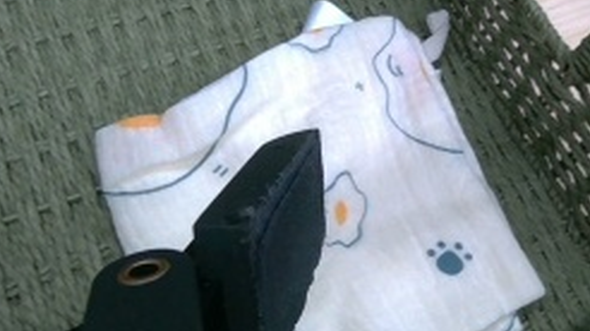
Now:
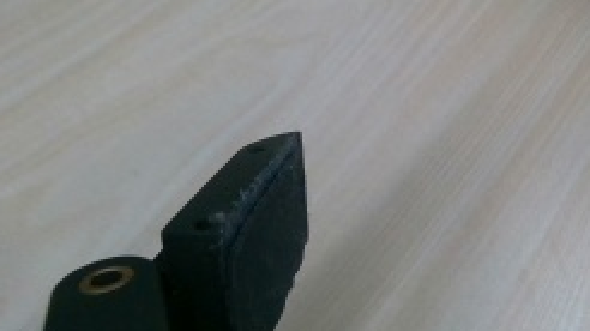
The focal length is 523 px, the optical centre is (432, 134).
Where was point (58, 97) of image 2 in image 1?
out of view
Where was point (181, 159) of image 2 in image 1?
out of view
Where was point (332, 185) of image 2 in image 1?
out of view
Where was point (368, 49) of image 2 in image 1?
out of view
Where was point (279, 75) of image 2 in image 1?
out of view
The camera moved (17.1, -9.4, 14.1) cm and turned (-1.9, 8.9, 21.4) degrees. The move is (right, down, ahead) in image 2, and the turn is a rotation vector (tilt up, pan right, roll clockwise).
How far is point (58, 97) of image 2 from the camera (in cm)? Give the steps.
In image 1: out of view, so can't triangulate
Depth ≈ 18.9 cm
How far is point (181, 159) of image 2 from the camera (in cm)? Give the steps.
In image 1: out of view, so can't triangulate
Depth ≈ 19.0 cm
